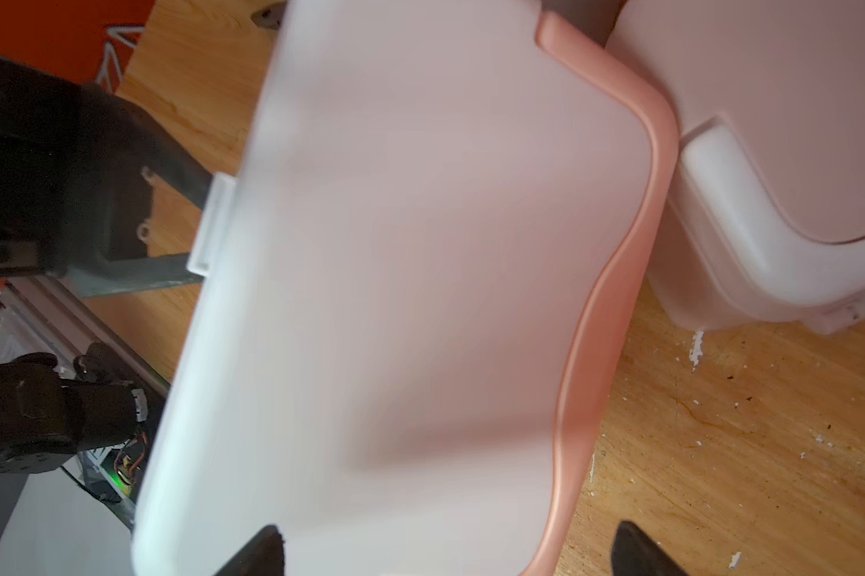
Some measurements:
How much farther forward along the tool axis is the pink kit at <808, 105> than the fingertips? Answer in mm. About 105 mm.
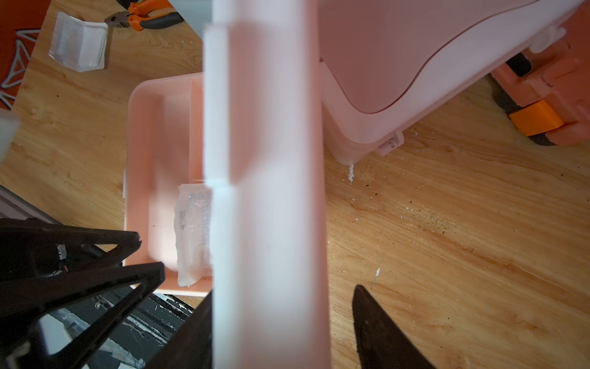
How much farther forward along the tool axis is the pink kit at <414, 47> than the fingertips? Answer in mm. About 127 mm.
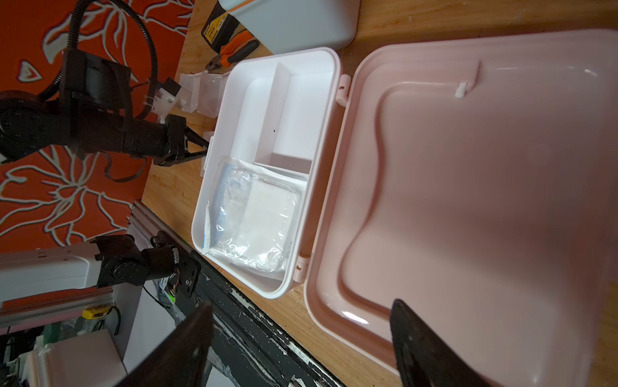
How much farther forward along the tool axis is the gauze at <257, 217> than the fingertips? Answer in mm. About 133 mm.
